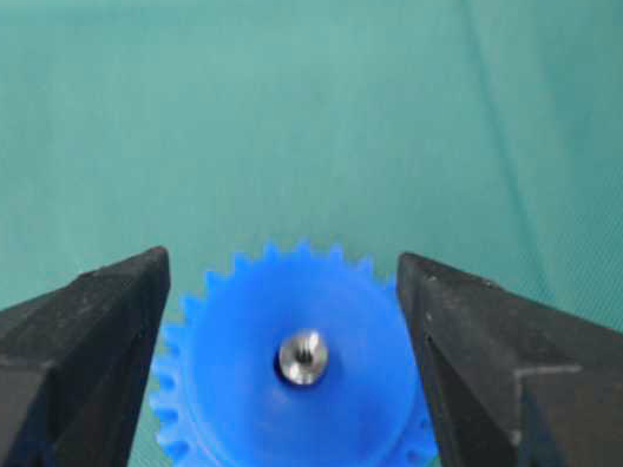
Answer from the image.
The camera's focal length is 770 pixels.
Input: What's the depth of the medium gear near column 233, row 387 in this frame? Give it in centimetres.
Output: 18 centimetres.
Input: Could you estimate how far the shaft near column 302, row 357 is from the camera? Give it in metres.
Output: 0.19 metres.
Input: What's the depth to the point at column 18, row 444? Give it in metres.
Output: 0.08 metres.
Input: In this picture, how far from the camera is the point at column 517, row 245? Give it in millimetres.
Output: 252 millimetres.
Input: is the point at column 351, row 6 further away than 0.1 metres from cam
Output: Yes.
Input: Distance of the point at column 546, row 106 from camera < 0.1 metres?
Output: No.
